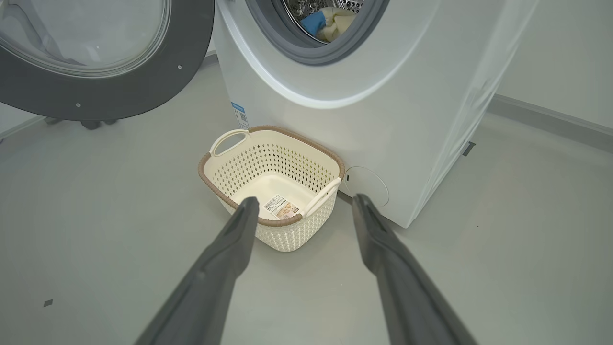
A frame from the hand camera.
### Any idea how far the washing machine at [383, 120] is from the surface at [320, 24] in cm? Answer in JSON.
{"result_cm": 27.0}

### What's the camera's distance to the washing machine at [383, 120] in cm? Answer in JSON.
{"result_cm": 38.4}

### Give me the direct distance from the surface at [455, 197] to the surface at [377, 118]. Give it in cm. Answer in JSON.
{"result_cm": 35.9}

### What's the depth of the surface at [263, 17] in this frame in cm? Answer in JSON.
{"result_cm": 45.8}

### which one is more distant the surface at [455, 197] or the surface at [320, 24]
Answer in JSON.
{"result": "surface at [455, 197]"}

